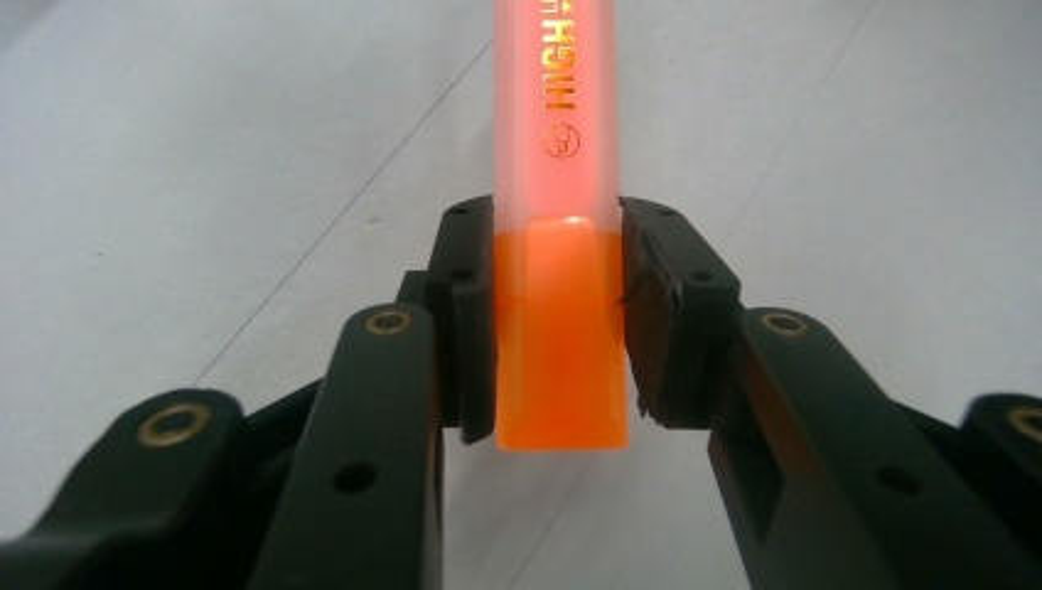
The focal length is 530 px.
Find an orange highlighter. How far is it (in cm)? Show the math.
Pixel: (559, 239)
Opposite edges: (494, 225), (616, 223)
Size in the image = sqrt((616 - 494)^2 + (225 - 223)^2) = 122 px
Actual size: about 2.1 cm
Depth = focal length * actual size / size in the image = 530 * 2.1 / 122 = 9.1 cm
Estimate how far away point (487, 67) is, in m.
0.159
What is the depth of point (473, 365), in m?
0.076
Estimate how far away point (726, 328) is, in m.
0.075
